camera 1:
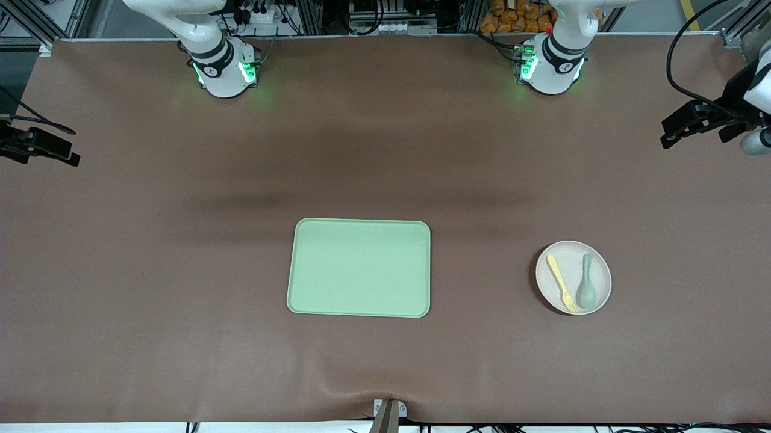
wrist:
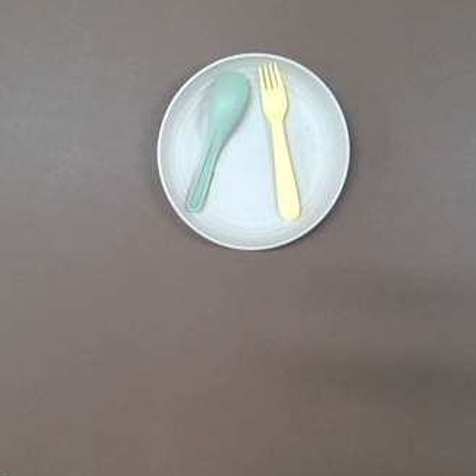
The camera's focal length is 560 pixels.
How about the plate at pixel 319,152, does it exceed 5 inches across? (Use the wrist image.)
yes
